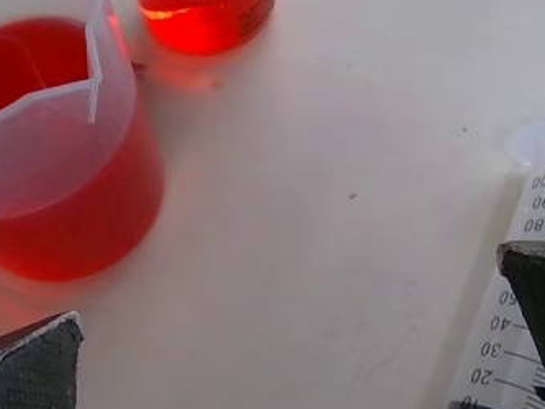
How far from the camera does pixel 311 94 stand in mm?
271

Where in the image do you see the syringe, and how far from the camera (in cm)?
(499, 349), 19.9 cm

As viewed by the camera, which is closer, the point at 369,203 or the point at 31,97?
the point at 31,97

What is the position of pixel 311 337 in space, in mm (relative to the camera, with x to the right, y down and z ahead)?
(13, 45, 218)

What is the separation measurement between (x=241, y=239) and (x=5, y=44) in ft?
0.350

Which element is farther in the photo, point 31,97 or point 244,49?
point 244,49

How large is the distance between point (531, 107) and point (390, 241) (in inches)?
3.38

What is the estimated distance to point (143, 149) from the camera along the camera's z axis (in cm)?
22.6

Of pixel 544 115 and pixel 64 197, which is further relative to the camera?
pixel 544 115

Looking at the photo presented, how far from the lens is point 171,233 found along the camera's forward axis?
237 millimetres

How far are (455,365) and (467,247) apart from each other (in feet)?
0.146

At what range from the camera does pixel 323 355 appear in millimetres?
215

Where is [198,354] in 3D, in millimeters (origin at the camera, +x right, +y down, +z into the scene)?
(-24, 50, 213)

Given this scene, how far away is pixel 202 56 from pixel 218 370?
0.138 m

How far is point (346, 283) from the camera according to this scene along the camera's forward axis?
23.0cm

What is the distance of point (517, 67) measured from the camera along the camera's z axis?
0.282 meters

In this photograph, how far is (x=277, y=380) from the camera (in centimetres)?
21.0

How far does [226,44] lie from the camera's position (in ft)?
0.948
